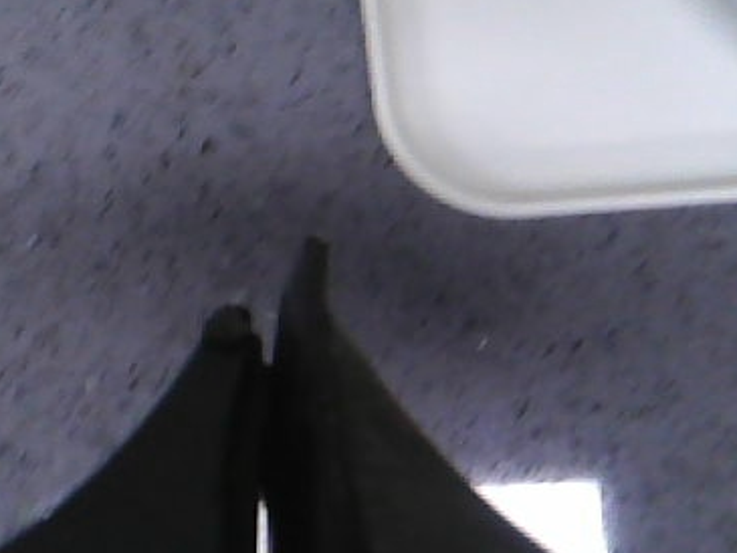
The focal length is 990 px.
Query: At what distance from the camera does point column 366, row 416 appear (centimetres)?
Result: 9.4 centimeters
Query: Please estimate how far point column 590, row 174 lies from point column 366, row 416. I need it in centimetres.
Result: 19.1 centimeters
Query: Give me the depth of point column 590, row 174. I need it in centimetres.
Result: 27.1 centimeters
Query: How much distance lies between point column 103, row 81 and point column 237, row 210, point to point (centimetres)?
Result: 5.4 centimeters
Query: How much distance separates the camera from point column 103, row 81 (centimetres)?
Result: 27.6 centimeters
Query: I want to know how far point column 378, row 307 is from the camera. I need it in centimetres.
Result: 27.3 centimeters
